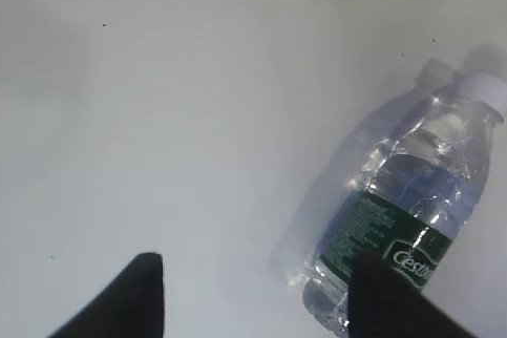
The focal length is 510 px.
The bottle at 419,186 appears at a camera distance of 296 millimeters.
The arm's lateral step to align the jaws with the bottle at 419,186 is 95 millimeters to the right.
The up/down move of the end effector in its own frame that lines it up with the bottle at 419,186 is 51 millimeters down.
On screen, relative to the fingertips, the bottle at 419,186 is higher.
